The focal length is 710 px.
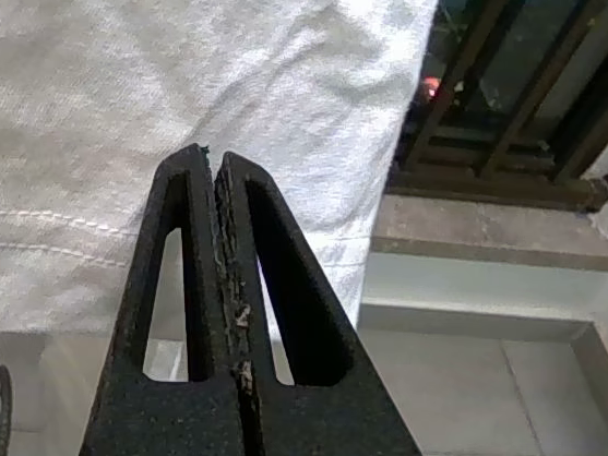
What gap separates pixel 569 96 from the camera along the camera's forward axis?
120.0 cm

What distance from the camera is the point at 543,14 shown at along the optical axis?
3.436ft

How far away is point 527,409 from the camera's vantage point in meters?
1.324

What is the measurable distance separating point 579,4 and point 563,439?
0.711 metres

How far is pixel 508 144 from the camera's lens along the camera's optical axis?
116.1 centimetres

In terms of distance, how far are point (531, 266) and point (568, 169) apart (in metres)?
0.172

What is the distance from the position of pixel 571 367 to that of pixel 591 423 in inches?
4.31

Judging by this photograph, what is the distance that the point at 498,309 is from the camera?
135.4 centimetres

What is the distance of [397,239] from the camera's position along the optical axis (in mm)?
1135

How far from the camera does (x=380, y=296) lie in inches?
50.80

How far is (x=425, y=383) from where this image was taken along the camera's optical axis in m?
1.299

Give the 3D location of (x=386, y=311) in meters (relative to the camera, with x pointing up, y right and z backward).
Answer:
(-0.147, 0.139, -1.310)

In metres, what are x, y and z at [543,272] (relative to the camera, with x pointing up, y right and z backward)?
(-0.072, 0.390, -1.296)

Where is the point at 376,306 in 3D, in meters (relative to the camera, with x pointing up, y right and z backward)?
(-0.136, 0.119, -1.296)

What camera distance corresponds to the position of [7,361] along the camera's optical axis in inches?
43.19
